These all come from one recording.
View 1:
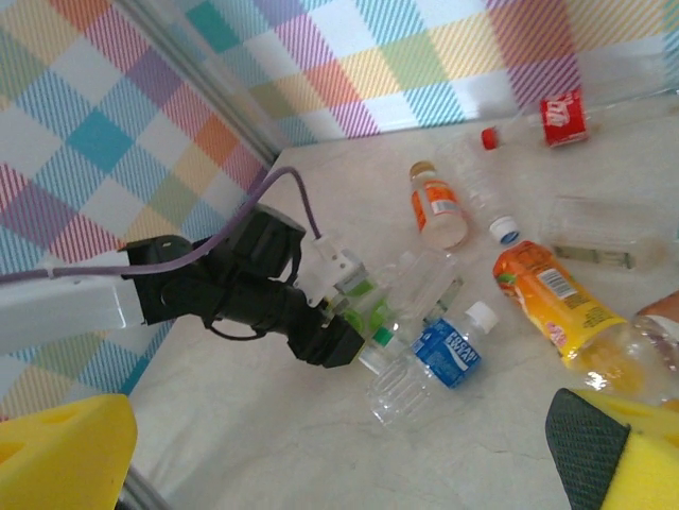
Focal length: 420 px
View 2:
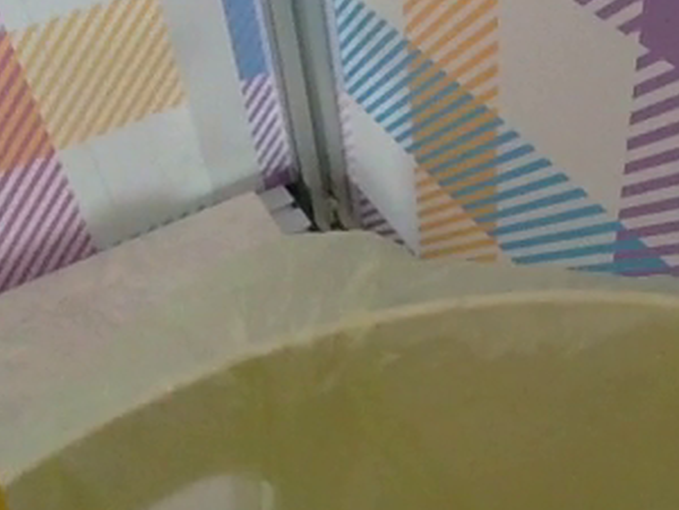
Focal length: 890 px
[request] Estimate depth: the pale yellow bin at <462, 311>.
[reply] 164 mm.
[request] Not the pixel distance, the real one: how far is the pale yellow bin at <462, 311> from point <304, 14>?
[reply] 429 mm.
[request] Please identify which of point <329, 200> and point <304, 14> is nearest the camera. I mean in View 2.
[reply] Point <304, 14>.
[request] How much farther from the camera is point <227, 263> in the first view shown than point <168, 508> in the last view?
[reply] 225 mm.
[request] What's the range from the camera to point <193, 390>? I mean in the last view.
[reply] 160 mm.
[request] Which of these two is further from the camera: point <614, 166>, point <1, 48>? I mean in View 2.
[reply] Point <1, 48>.
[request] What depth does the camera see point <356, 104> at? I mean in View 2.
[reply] 591 mm.
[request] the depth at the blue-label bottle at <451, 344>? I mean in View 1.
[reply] 414 mm.
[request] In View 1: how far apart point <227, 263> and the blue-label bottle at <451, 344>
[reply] 233 mm.
